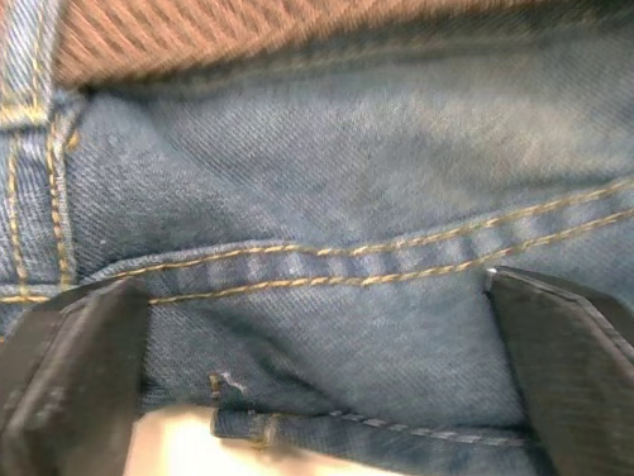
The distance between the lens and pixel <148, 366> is 3.8 inches.
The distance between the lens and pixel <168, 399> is 3.9 inches.
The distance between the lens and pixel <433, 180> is 4.1 inches.
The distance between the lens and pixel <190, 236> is 3.9 inches.
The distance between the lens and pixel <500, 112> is 4.2 inches.
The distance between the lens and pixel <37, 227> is 3.7 inches.
